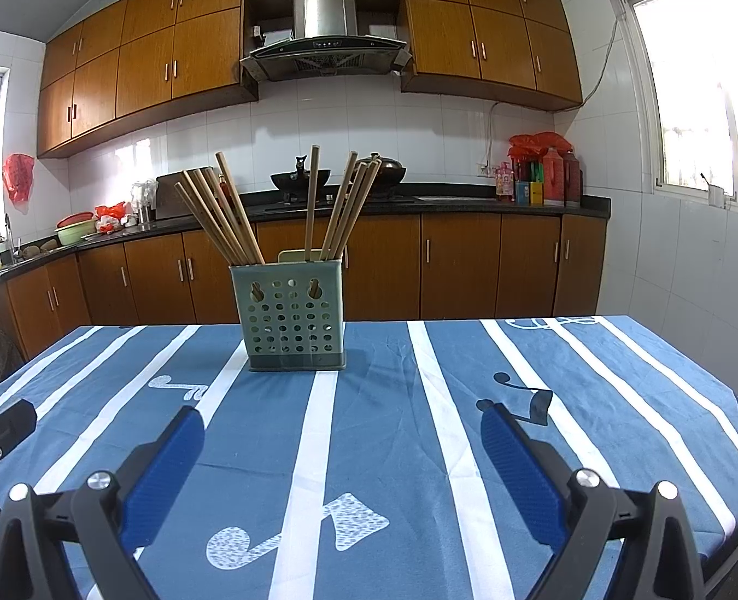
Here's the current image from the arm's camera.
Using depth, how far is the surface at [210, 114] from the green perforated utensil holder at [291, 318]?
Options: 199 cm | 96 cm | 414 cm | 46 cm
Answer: 199 cm
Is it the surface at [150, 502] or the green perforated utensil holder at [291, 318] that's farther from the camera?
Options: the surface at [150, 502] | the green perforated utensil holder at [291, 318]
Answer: the green perforated utensil holder at [291, 318]
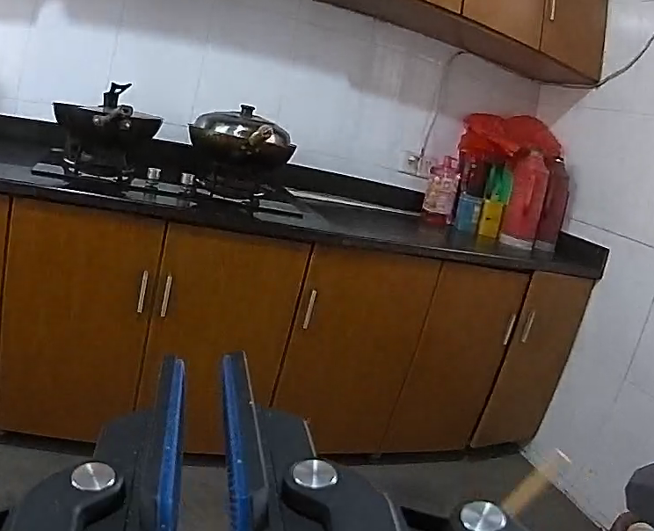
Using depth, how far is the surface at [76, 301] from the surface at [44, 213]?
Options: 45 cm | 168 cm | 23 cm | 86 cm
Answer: 23 cm
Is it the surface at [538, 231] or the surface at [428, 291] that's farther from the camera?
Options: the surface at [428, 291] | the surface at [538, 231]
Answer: the surface at [538, 231]
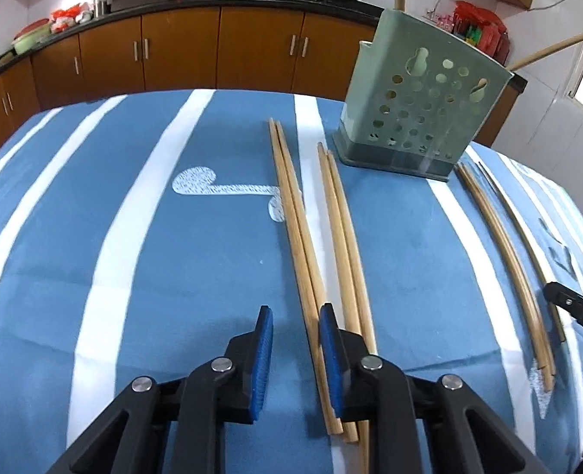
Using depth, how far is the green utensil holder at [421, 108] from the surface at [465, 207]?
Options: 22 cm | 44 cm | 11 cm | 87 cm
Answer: 11 cm
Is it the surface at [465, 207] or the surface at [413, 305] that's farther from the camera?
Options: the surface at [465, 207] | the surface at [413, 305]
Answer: the surface at [465, 207]
